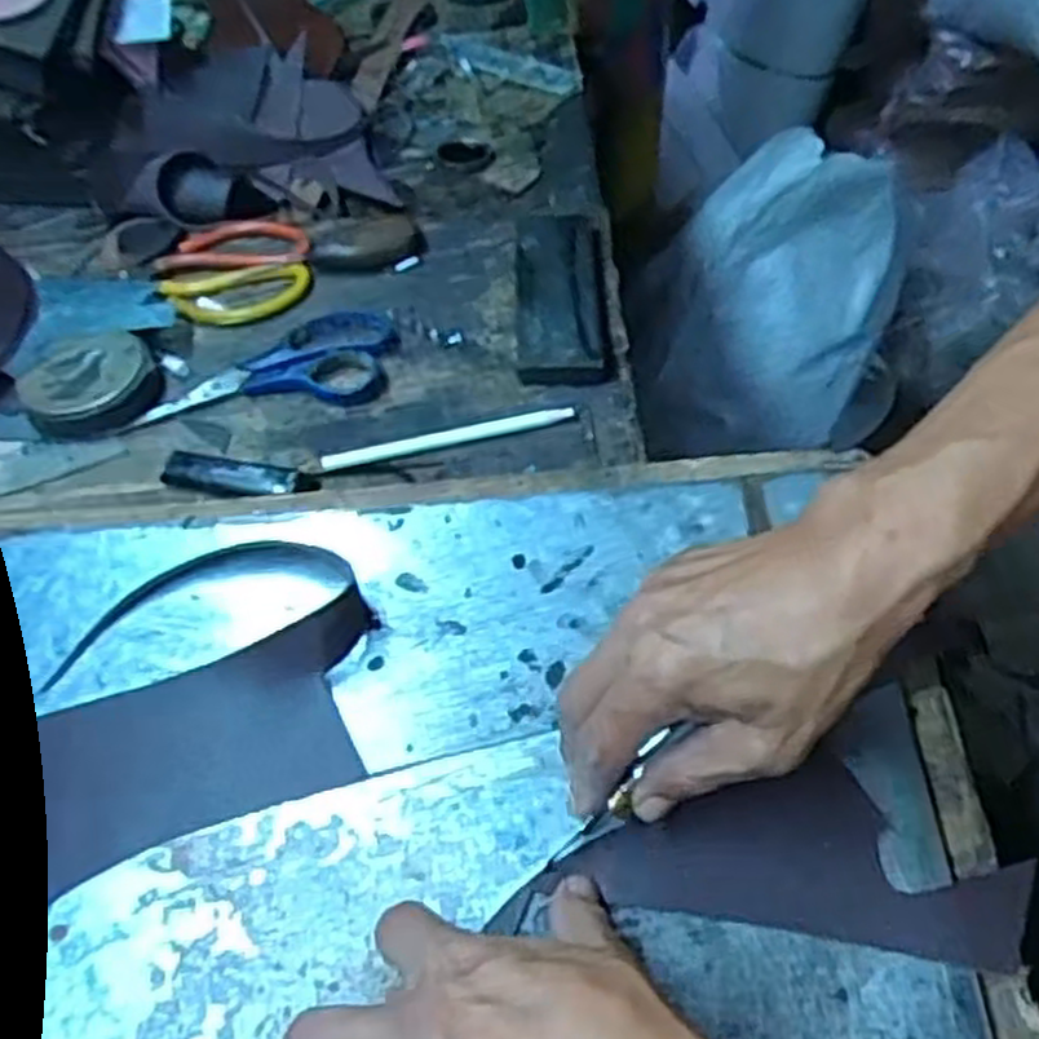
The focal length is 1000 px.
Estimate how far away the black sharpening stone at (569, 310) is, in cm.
63.3
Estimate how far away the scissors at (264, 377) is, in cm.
60.8
